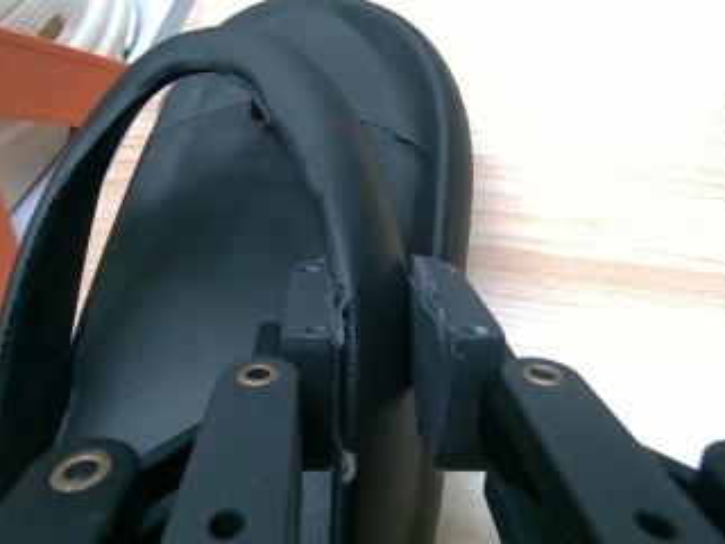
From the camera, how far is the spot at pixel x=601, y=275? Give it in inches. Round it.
About 6 inches
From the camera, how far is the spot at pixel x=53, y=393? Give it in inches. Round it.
About 6 inches
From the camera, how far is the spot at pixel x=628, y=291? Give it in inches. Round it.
About 6 inches
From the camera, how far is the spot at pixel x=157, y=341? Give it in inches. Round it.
About 6 inches
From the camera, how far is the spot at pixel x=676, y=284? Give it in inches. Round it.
About 6 inches
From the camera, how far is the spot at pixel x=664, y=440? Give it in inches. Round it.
About 6 inches
